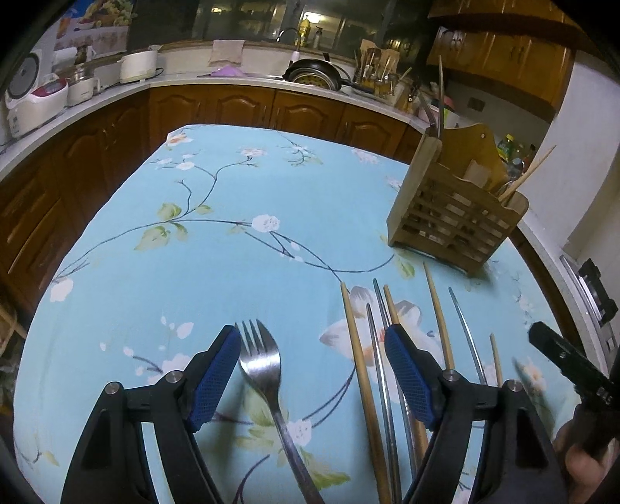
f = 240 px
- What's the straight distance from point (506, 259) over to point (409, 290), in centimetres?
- About 30.8 cm apart.
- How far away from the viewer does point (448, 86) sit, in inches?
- 52.4 in from the camera.
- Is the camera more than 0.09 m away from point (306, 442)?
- yes
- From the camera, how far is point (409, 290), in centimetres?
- The camera is 23.7 cm from point (409, 290).
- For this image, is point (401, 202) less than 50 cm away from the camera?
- yes
